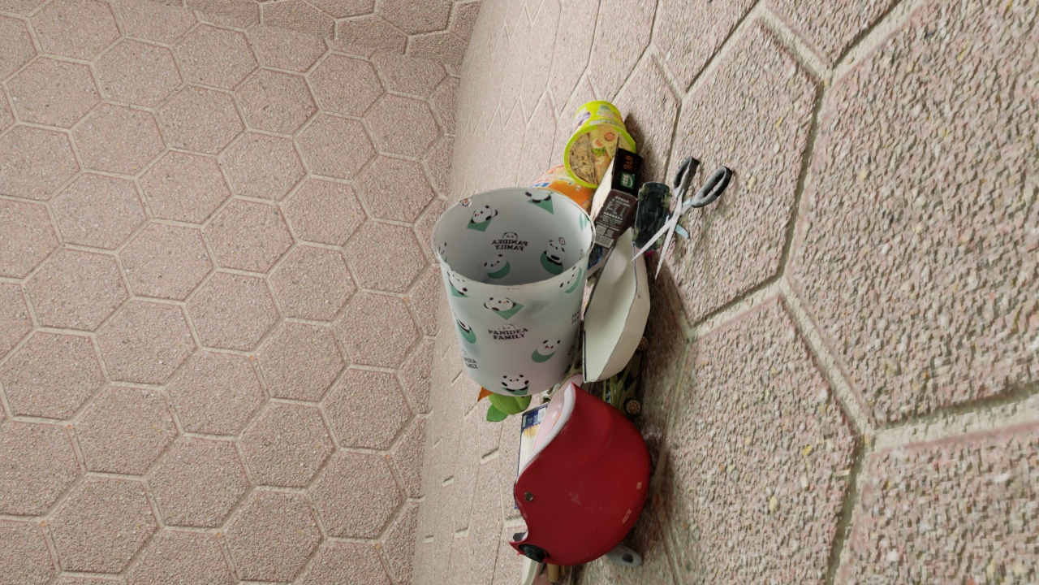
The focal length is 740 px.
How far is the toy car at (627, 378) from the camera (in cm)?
102.2
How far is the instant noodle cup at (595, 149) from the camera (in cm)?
118.2
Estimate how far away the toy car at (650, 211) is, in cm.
96.8
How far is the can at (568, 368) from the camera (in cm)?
127.4
